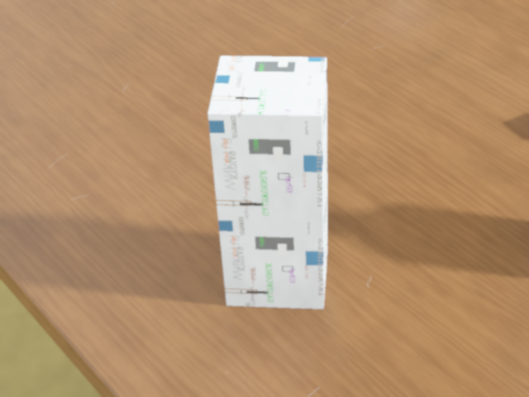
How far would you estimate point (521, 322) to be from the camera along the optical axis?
805 mm

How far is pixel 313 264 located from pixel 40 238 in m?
0.254

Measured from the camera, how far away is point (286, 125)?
70.6 cm

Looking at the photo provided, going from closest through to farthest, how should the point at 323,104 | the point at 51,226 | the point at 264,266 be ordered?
1. the point at 323,104
2. the point at 264,266
3. the point at 51,226

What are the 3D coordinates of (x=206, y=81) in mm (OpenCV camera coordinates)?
(-59, -119, 1066)

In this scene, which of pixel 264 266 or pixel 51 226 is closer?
pixel 264 266

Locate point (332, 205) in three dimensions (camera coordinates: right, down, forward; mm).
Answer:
(60, 6, 915)

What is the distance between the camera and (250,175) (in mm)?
739

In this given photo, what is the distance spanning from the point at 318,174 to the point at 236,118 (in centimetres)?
7.2

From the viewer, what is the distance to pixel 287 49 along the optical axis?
1104mm

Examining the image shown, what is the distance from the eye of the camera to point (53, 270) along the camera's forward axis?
87.0 cm

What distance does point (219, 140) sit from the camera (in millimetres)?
720

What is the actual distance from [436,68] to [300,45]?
0.147 m

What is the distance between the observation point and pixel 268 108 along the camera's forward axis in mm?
706

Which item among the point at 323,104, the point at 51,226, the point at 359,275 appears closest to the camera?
the point at 323,104

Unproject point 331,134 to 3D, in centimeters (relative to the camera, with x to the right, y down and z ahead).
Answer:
(6.4, -6.1, 99.1)

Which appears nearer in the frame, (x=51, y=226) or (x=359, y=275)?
(x=359, y=275)

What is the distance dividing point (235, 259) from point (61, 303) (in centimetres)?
15.3

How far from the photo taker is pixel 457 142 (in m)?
0.974

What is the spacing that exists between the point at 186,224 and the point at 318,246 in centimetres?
16.6

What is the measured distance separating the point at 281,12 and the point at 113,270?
420mm

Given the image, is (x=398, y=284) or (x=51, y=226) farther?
(x=51, y=226)

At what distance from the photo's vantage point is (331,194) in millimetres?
926
